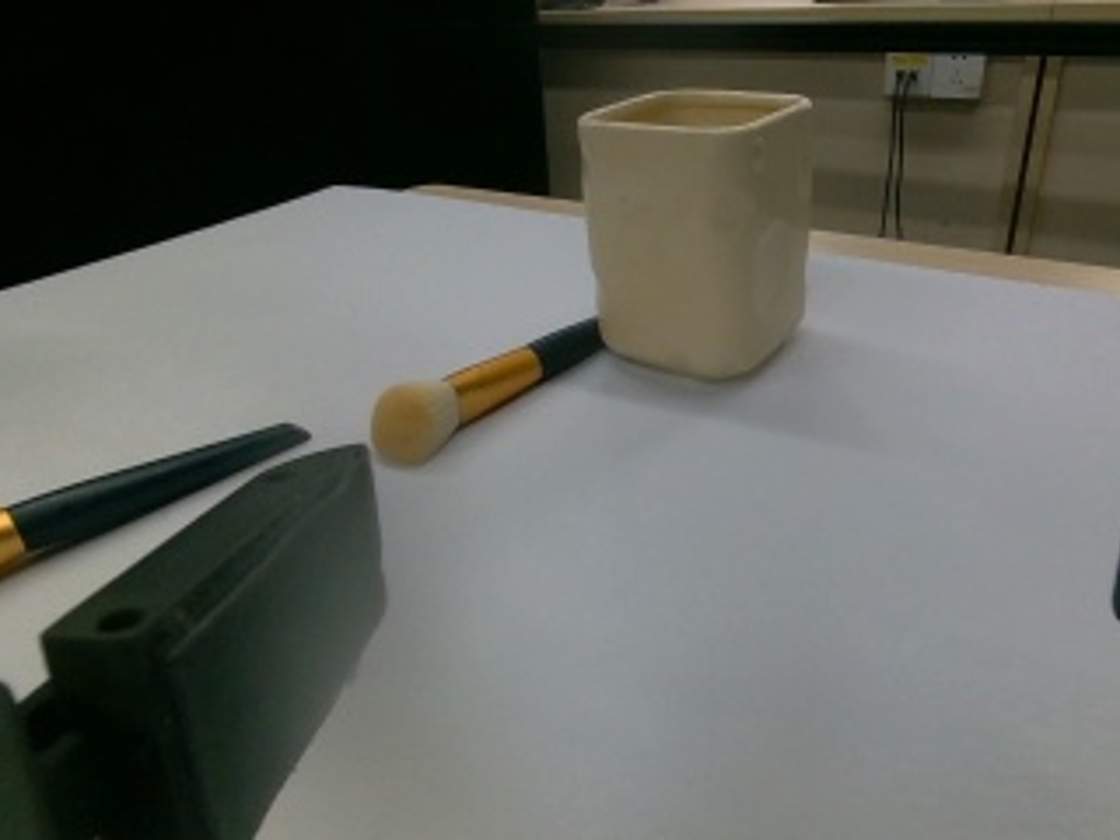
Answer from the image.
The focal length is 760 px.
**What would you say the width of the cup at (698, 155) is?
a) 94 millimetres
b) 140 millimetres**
a

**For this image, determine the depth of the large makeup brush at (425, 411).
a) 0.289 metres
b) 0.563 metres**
a

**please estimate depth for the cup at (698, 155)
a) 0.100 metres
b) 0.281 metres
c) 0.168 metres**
b

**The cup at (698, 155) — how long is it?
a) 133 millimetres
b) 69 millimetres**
a

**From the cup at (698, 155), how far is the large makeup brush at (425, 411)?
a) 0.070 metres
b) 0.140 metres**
b

